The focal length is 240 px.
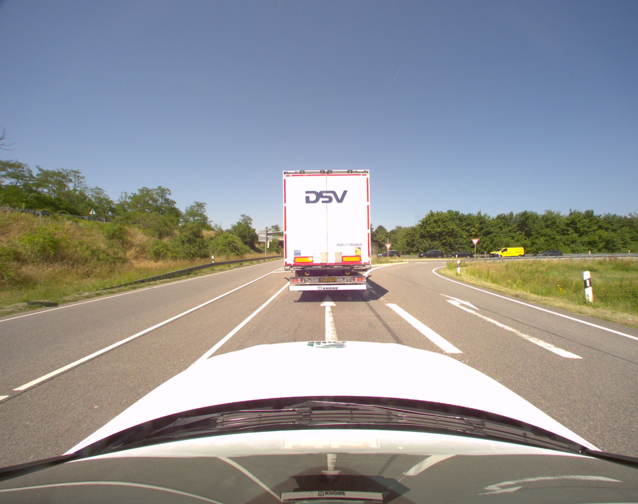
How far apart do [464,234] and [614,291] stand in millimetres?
46191

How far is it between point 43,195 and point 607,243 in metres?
91.9

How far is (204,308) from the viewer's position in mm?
6747

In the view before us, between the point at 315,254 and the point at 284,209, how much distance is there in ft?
5.51

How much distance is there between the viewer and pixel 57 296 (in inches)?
314

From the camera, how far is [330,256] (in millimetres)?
7526

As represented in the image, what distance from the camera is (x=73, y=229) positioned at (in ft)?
57.7

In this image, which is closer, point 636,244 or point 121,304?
point 121,304

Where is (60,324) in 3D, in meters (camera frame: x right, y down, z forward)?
(-5.89, 1.64, 5.36)

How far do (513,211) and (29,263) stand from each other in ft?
235

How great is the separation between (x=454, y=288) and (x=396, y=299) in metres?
4.20

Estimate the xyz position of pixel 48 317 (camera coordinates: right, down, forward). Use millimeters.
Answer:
(-6907, 1659, 5988)

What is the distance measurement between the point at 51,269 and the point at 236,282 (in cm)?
895

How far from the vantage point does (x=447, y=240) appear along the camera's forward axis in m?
50.4

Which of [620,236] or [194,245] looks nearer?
[194,245]

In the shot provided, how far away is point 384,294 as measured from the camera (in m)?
8.56

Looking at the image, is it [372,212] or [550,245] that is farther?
[550,245]

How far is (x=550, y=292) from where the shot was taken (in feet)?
30.9

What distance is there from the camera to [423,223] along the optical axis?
52761 millimetres

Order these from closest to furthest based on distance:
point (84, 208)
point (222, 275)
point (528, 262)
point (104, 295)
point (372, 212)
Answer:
point (372, 212) → point (104, 295) → point (222, 275) → point (528, 262) → point (84, 208)

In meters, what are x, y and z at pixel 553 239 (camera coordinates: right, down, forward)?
(47.57, -2.33, 49.37)

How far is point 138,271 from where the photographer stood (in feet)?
56.2

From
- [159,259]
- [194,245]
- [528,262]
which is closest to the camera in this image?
[159,259]
